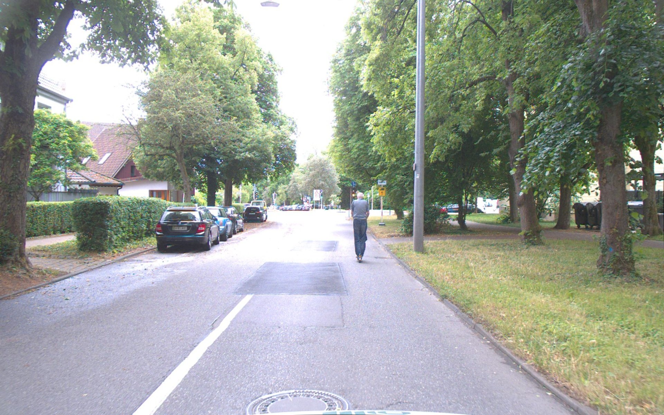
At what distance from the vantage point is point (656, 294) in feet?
28.1

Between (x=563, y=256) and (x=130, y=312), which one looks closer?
(x=130, y=312)

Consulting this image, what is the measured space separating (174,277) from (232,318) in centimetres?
478

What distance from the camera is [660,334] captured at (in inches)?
251

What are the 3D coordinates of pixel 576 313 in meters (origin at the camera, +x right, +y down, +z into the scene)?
(3.17, 1.38, 7.40)

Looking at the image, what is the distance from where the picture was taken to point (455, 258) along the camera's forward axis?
1498 centimetres

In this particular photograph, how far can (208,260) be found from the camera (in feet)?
51.9

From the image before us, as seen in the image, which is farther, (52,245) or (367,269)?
(52,245)

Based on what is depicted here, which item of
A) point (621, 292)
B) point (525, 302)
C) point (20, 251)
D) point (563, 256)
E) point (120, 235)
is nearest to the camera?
point (525, 302)

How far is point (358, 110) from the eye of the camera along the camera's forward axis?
33.3m

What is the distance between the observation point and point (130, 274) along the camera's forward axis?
12.6 m

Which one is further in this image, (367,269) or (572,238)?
(572,238)

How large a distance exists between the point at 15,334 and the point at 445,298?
623cm

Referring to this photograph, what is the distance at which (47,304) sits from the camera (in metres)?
8.86

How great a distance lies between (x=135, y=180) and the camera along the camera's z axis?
155 ft

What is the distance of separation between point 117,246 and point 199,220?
269cm

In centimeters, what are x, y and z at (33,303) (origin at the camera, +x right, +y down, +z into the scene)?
(-490, 151, 898)

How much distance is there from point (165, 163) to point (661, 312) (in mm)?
34475

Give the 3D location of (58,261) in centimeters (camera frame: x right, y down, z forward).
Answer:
(-722, 141, 1448)

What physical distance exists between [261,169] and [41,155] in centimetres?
1695

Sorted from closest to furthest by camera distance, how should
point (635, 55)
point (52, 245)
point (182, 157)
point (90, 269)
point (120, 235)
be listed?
point (635, 55), point (90, 269), point (120, 235), point (52, 245), point (182, 157)

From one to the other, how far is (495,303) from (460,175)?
20119mm

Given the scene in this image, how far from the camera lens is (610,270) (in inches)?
409
